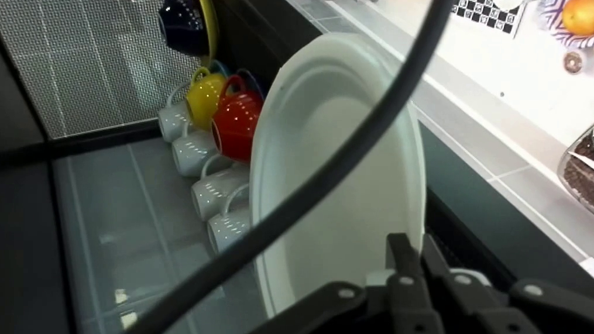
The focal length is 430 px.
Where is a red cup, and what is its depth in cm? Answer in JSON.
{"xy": [237, 125], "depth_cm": 50.0}
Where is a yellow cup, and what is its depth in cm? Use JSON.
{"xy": [203, 100], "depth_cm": 61.0}
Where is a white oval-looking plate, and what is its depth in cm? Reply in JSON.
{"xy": [361, 214], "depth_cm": 21.2}
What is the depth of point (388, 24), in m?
1.283
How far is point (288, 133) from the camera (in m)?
0.253
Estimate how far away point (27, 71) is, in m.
0.703
